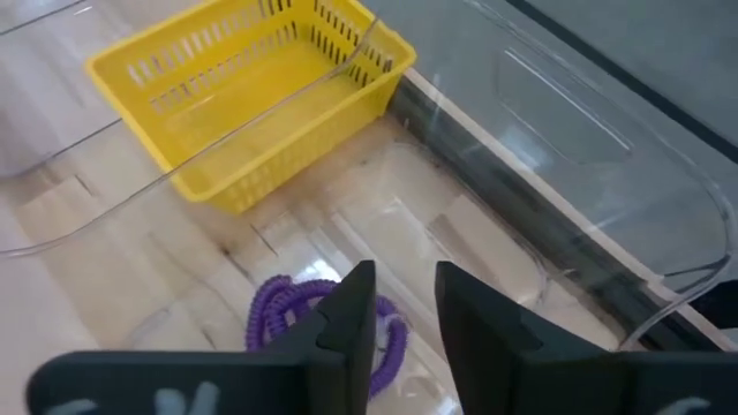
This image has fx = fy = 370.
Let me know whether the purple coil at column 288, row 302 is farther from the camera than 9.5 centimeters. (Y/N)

Y

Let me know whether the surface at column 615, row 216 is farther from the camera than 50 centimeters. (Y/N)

N

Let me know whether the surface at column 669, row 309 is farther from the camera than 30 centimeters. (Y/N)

N

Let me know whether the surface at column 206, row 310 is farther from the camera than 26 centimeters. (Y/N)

N

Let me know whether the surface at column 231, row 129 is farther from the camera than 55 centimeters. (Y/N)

N

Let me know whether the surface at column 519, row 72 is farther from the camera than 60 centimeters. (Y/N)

N

